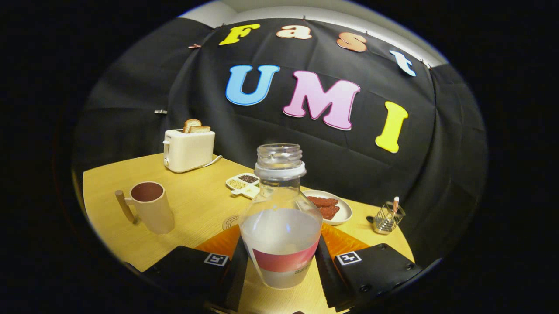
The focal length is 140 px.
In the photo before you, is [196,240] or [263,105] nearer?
[196,240]

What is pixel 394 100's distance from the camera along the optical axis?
52.7 centimetres

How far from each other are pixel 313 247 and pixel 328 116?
0.667 m

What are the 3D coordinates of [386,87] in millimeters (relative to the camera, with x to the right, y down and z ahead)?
(569, -480, 521)

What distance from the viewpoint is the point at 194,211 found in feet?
0.952

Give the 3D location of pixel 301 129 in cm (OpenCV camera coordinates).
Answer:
(8.9, -18.5, 67.6)

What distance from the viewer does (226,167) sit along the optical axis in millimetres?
630

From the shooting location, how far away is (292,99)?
654 millimetres

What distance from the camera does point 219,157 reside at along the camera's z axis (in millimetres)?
674

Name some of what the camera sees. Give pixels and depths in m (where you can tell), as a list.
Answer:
- white toaster (189, 148): 0.449 m
- wire holder (388, 217)
- wooden table (196, 200): 0.336 m
- beige cup (150, 209)
- clear bottle (280, 217)

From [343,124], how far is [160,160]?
912 millimetres

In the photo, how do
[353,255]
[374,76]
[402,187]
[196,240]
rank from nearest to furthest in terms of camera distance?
[353,255] → [196,240] → [374,76] → [402,187]

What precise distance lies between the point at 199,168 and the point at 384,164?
89.4 centimetres

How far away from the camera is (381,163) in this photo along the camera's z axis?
2.016 feet

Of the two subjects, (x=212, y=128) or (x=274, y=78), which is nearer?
(x=274, y=78)

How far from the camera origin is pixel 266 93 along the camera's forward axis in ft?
2.214

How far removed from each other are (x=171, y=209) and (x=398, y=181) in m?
0.993

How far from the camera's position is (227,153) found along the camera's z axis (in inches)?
31.36
